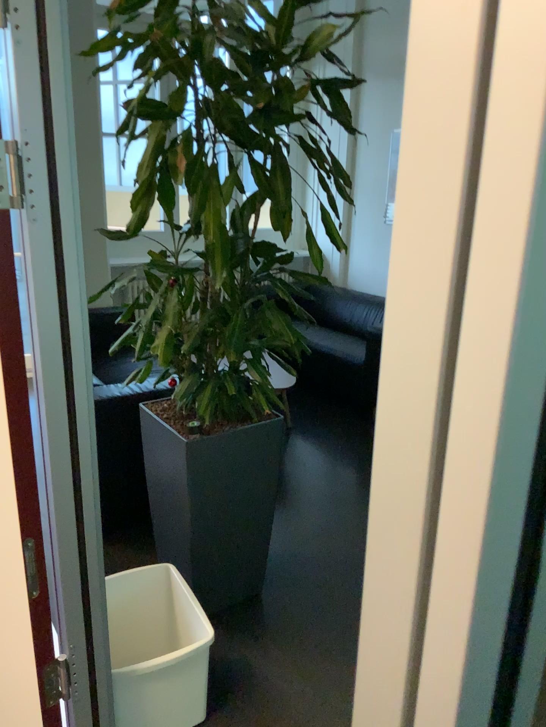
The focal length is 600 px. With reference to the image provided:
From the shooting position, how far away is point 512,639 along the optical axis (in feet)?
1.28

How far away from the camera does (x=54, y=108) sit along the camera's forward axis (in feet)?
3.54

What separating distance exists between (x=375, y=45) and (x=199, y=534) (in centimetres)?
415

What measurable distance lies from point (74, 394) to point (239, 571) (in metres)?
1.27

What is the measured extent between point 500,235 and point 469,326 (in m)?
0.05

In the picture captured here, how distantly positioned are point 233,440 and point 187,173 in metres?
0.87

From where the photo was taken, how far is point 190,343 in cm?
206

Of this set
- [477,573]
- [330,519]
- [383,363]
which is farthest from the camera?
[330,519]

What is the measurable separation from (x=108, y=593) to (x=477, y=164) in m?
2.09

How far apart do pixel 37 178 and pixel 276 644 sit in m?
1.70

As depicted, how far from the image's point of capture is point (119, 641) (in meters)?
1.89

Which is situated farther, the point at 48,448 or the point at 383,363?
the point at 48,448

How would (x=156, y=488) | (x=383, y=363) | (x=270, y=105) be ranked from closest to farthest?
(x=383, y=363) < (x=270, y=105) < (x=156, y=488)

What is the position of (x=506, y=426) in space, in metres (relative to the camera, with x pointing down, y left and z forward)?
(0.04, -0.13, 0.33)

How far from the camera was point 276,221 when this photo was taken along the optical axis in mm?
1847

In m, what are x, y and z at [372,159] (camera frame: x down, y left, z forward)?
(-1.63, -0.83, 4.98)

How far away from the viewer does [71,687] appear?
145 cm

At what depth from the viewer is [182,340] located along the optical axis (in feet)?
6.71

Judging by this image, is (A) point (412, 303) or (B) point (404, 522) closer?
(A) point (412, 303)

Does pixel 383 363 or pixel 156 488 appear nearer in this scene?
pixel 383 363

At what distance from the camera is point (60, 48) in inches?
41.9

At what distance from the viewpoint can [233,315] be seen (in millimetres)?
1953

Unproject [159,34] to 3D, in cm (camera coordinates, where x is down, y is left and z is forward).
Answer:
(-94, 33, 175)
